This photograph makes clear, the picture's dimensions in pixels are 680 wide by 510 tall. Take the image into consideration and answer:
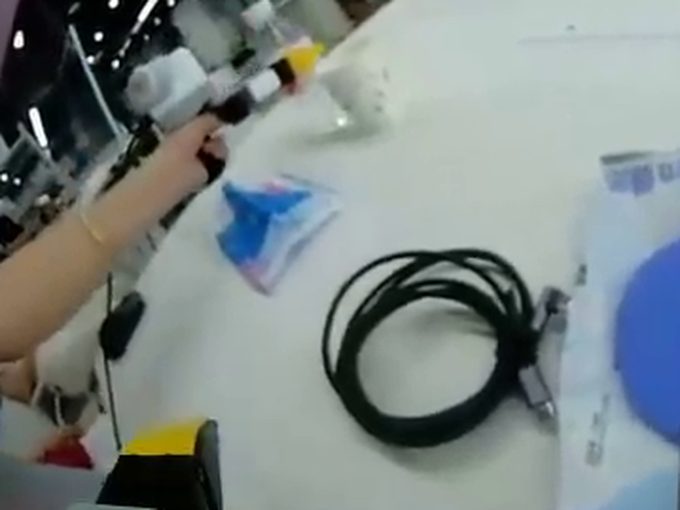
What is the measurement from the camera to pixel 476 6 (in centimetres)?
50.8

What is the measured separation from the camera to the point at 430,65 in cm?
43.8

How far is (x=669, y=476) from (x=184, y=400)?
0.342m

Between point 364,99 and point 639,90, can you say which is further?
point 364,99

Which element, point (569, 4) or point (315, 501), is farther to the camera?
point (569, 4)

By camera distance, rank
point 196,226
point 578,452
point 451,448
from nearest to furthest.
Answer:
point 578,452 → point 451,448 → point 196,226

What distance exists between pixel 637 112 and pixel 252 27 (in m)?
0.377

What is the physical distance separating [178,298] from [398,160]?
0.291 meters

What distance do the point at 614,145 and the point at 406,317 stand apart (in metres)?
0.175

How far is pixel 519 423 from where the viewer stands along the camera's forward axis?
0.499ft

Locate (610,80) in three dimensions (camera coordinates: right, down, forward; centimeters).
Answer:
(20.7, -14.3, 24.4)

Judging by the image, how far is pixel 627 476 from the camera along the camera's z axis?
0.103m

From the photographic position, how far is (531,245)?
204 mm

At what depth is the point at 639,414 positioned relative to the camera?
0.115 meters

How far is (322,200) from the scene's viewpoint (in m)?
0.341

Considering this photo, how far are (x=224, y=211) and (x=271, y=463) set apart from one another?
0.353m

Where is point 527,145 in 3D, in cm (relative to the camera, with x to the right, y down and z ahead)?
(13.0, -8.0, 25.5)

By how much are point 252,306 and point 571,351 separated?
0.835ft

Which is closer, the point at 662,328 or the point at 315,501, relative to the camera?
the point at 662,328

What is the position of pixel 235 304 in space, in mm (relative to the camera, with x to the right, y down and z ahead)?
(-95, 43, 351)

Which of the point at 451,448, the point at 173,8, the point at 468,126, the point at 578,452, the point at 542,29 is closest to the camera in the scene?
the point at 578,452

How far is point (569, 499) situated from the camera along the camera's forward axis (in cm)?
10.9

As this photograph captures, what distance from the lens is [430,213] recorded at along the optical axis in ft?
0.886
